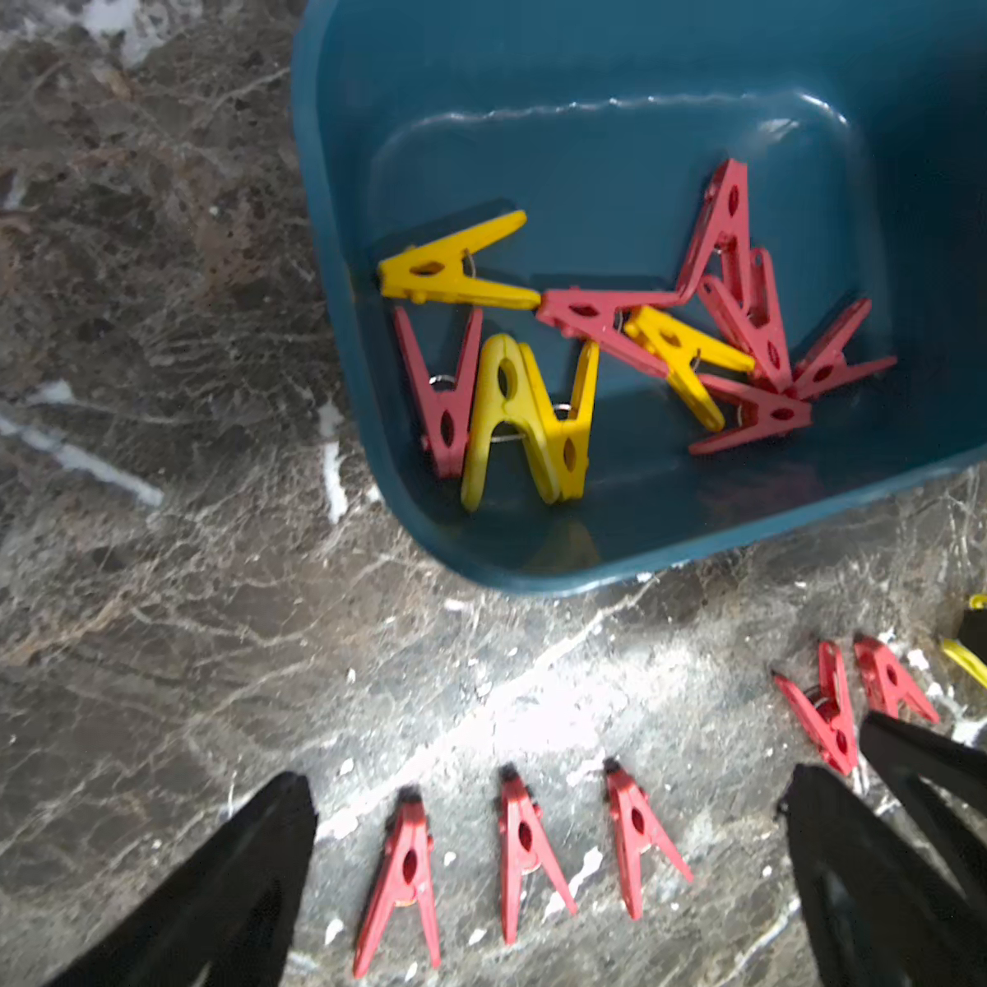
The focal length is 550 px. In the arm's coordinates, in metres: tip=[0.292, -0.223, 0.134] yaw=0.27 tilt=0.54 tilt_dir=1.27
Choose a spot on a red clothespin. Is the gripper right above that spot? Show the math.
Red clothespin: at (405, 886)
Where the gripper would land: (445, 617)
Offset right in the image ≈ -0.017 m
Offset up in the image ≈ -0.087 m
Image right, in the arm's axes = (cos(yaw), sin(yaw)) = (cos(0.27), sin(0.27)) = (0.964, 0.267)
Image up, in the arm's axes = (-sin(yaw), cos(yaw)) = (-0.267, 0.964)
Move = offset right × image right + offset up × image up = -0.017 × (0.964, 0.267) + (-0.087) × (-0.267, 0.964) = (0.007, -0.088) m
New position = tip + move = (0.292, -0.223) + (0.007, -0.088) = (0.299, -0.311) m
Distance to move = √(0.007² + (-0.088)²) = 0.088 m
Lined up (within 0.02 m)? 0.088 ≥ 0.02, so no
